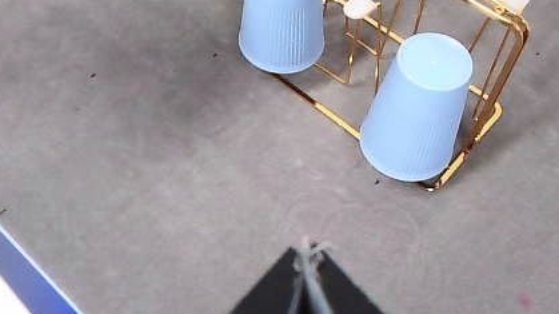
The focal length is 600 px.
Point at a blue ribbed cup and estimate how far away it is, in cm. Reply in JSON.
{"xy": [280, 39], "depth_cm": 53.0}
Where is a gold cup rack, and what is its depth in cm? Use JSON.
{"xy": [500, 12], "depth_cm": 45.7}
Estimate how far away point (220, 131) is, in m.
0.569
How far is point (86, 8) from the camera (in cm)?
63.7
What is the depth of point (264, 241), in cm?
51.6
